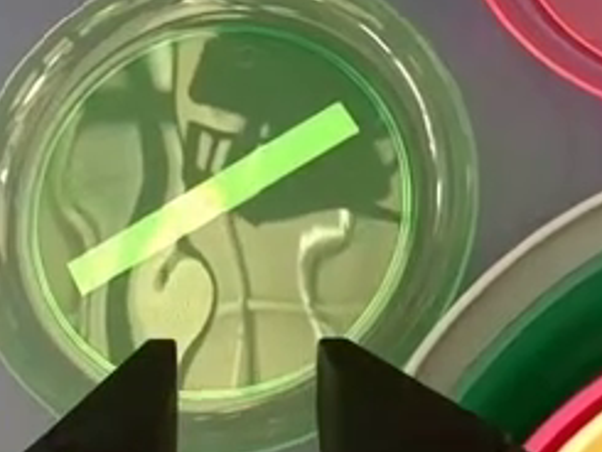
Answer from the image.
- sensor-to-surface at (364,99) distance: 10.0 inches.
- the surface at (313,431) / the surface at (581,153) distance: 4.3 inches.
- distance camera to the surface at (232,119): 10.1 inches.
- the surface at (288,224) distance from lens: 9.7 inches.
- distance from camera to the surface at (581,153): 9.5 inches.
- larger camera distance the surface at (8,92) or the surface at (313,431): The surface at (8,92).
- camera range to the surface at (350,101): 10.0 inches.
